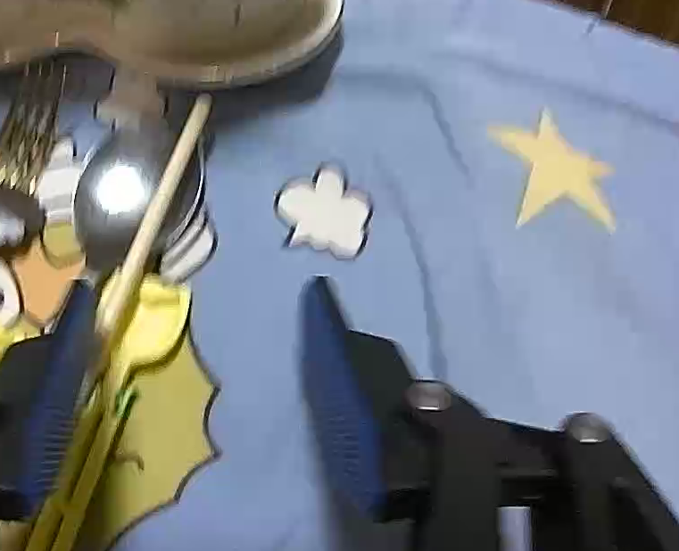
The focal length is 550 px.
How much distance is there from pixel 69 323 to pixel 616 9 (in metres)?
1.072

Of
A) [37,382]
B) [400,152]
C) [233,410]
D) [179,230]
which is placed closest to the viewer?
[37,382]

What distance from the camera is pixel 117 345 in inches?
5.37

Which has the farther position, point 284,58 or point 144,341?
point 284,58

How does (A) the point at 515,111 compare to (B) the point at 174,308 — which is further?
(A) the point at 515,111

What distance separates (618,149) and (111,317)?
183 mm

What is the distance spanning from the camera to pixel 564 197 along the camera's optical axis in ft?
0.572

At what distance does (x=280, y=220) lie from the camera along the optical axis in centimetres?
16.5

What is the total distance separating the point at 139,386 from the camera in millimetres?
136

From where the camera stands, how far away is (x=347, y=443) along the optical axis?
9.1 cm

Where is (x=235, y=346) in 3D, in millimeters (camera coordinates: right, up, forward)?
(-27, -19, 144)

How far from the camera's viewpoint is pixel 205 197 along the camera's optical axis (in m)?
0.166

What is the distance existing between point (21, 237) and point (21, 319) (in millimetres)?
28

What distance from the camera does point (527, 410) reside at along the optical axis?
142 mm

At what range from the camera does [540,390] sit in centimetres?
14.5

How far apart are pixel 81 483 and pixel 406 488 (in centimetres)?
8.8

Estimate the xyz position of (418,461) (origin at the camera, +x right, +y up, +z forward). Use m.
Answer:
(0.013, -0.028, 0.079)

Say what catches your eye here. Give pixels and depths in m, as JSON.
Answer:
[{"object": "spoon", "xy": [127, 201], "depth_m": 0.152}]
